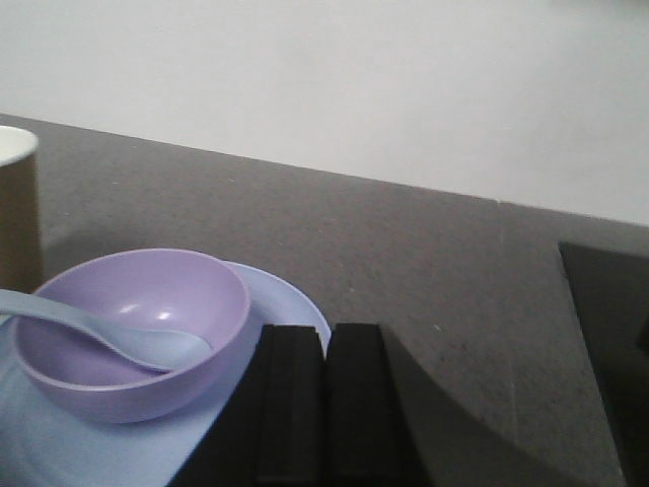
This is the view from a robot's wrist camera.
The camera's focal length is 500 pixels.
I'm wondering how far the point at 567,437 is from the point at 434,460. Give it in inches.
Taking depth into account, the point at 434,460 and the point at 567,437 are 12.0 inches apart.

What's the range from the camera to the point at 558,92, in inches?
The camera sees the point at 558,92 at a depth of 22.6 inches.

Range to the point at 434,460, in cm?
From the lens, the point at 434,460 is about 6.6 centimetres away.

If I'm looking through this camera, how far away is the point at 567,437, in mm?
The distance from the camera to the point at 567,437 is 319 millimetres.

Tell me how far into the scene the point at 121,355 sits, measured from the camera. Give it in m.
The point at 121,355 lies at roughly 0.314 metres from the camera.

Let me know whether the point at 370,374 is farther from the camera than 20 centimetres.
no

